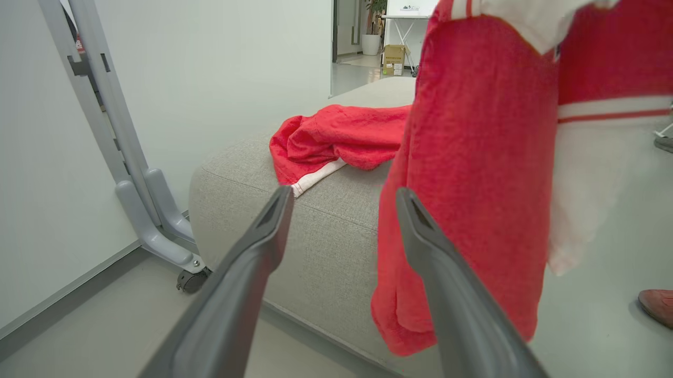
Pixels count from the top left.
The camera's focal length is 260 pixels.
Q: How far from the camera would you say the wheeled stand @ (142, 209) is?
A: Around 63.0 cm
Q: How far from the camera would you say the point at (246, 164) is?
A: Around 43.4 cm
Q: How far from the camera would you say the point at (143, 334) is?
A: Around 52.8 cm
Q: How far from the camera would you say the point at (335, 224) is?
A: Around 34.1 cm
